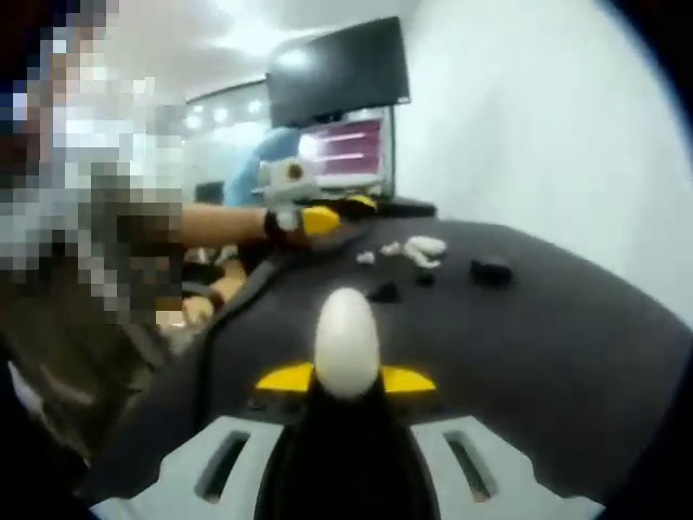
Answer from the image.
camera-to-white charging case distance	8.8 centimetres.
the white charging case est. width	2.8 centimetres.
